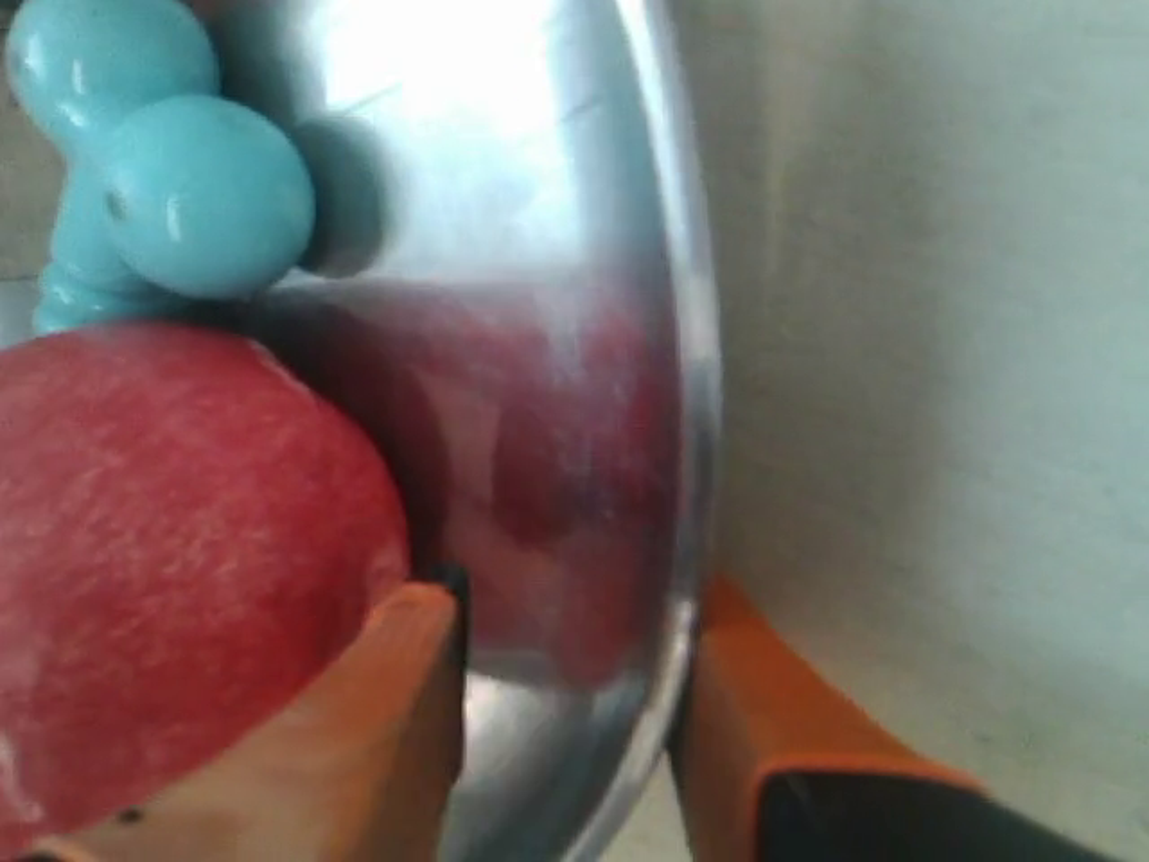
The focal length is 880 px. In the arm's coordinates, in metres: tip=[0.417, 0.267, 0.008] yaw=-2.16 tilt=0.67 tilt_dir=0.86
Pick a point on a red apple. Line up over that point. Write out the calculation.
Red apple: at (164, 541)
Where the gripper would land: (568, 628)
Offset right in the image ≈ -0.033 m
Offset up in the image ≈ 0.017 m
Image right, in the arm's axes = (cos(yaw), sin(yaw)) = (cos(-2.16), sin(-2.16)) = (-0.556, -0.831)
Image up, in the arm's axes = (-sin(yaw), cos(yaw)) = (0.831, -0.556)
Move = offset right × image right + offset up × image up = -0.033 × (-0.556, -0.831) + 0.017 × (0.831, -0.556) = (0.032, 0.018) m
Target = tip + move = (0.417, 0.267) + (0.032, 0.018) = (0.449, 0.285) m
Distance to move = √(0.032² + 0.018²) = 0.037 m
Lined up before moving (within 0.02 m)? 0.037 ≥ 0.02, so no
